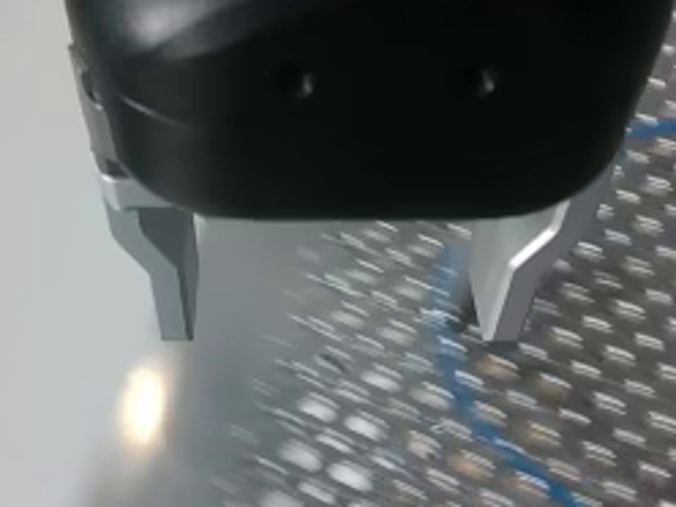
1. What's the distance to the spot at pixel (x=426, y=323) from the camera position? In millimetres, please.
About 334 millimetres
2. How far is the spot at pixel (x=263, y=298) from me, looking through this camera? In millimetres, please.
About 337 millimetres
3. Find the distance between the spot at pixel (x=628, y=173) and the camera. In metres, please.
About 0.365 metres
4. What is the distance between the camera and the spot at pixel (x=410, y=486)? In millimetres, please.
About 308 millimetres
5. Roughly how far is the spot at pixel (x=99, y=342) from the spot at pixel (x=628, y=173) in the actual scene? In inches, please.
About 9.2 inches
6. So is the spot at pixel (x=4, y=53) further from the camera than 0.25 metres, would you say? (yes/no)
Yes
